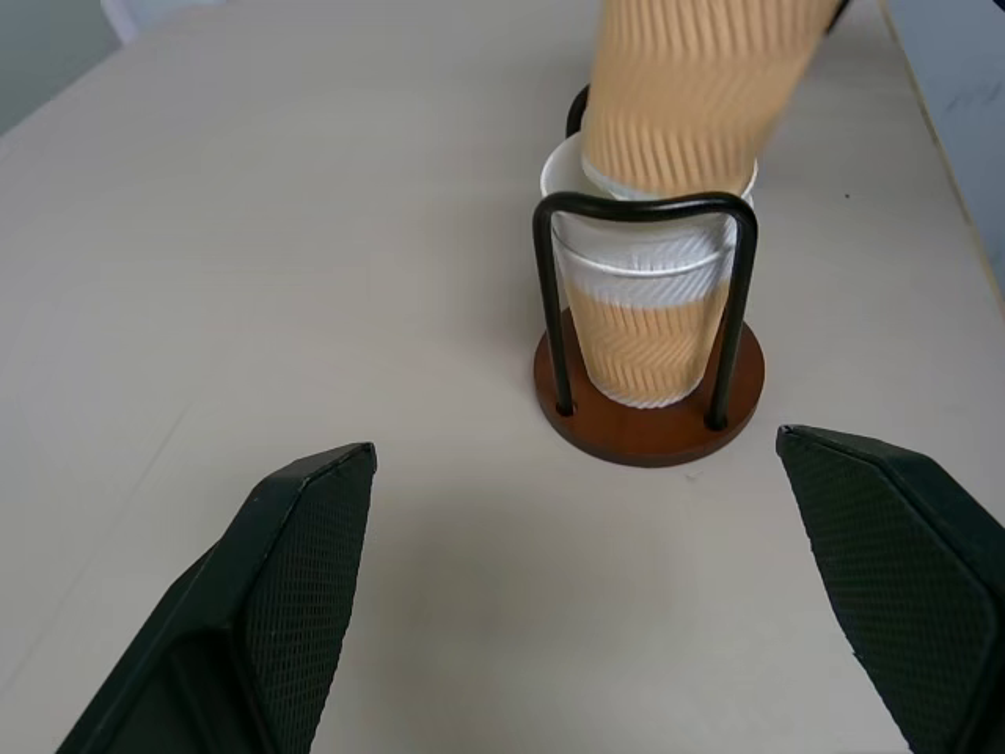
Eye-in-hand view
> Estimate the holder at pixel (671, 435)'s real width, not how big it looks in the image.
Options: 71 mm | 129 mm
71 mm
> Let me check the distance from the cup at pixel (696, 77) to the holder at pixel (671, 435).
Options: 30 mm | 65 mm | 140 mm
140 mm
